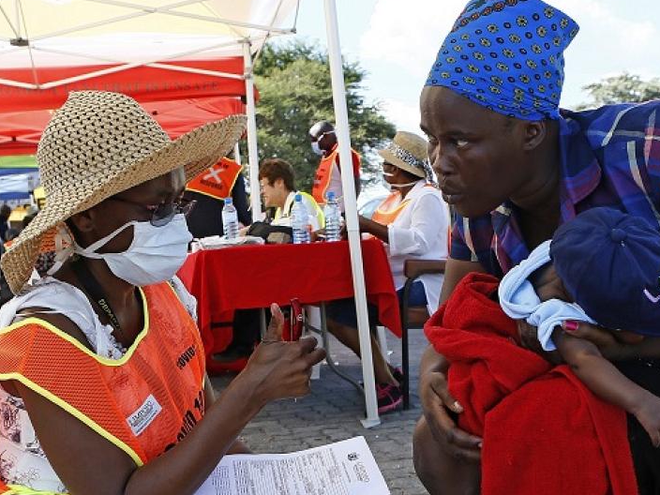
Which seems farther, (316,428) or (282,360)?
(316,428)

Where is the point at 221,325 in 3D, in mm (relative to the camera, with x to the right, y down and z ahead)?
(-690, 502, 5182)

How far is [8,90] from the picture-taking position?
7785mm

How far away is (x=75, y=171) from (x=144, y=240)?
0.68 feet

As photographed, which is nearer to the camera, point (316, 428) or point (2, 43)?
point (316, 428)

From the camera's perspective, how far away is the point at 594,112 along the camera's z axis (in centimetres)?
175

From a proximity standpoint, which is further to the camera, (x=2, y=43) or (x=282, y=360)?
(x=2, y=43)

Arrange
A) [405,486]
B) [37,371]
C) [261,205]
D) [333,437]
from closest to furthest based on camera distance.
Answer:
[37,371], [405,486], [333,437], [261,205]

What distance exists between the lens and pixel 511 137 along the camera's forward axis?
1659 mm

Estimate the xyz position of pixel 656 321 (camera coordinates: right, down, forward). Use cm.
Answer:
(59, 13, 140)

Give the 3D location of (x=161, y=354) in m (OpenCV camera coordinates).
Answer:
(-0.39, 0.25, 1.91)

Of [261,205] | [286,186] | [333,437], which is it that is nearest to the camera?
[333,437]

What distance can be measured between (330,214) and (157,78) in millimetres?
3461

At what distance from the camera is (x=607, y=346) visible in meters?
1.48

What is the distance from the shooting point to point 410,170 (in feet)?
17.8

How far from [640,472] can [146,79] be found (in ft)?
23.5

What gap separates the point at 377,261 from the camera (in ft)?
16.3

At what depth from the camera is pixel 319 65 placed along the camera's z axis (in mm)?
33386

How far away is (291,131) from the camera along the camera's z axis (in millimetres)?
31105

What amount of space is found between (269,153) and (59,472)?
29078mm

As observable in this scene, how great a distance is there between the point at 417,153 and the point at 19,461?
4019mm

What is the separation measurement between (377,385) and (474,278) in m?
3.55

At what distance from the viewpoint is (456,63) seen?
1654 millimetres
